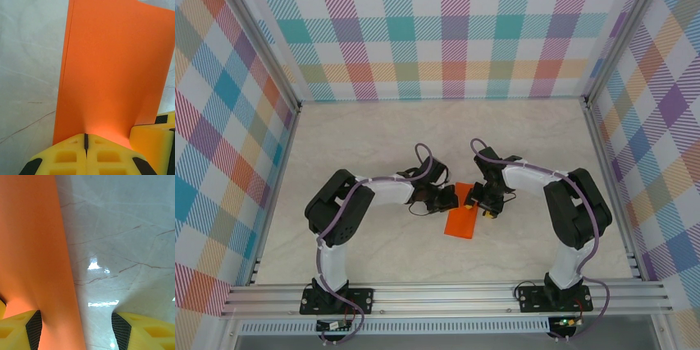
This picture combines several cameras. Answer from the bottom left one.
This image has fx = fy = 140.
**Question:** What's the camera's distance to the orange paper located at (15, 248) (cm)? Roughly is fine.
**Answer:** 7 centimeters.

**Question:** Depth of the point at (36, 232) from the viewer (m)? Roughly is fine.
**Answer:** 0.07 meters.

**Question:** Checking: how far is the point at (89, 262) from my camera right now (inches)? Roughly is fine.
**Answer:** 3 inches.

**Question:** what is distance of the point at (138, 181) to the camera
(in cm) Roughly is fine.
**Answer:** 5 centimeters.

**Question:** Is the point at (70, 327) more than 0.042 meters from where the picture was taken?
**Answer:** Yes.

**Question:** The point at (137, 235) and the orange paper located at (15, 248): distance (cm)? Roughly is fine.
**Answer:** 6 centimeters.

